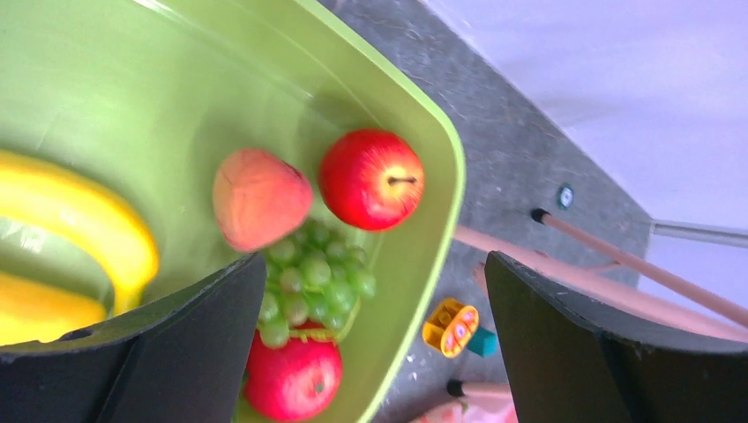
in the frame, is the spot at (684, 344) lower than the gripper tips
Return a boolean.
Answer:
True.
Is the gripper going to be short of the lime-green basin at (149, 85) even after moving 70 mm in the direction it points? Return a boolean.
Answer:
true
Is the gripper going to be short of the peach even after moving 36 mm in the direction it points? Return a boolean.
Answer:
true
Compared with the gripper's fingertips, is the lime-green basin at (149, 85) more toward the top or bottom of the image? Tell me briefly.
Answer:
The lime-green basin at (149, 85) is nearer the top of the image than the gripper's fingertips.
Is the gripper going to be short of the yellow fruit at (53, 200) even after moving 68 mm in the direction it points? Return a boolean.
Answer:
false
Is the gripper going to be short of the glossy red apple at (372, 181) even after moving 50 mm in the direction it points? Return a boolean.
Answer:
true
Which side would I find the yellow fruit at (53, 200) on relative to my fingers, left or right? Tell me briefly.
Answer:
I'm going with left.
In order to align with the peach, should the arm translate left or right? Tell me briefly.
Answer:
Left, I think.
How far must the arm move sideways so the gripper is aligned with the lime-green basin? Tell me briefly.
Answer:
Approximately 146 mm left.
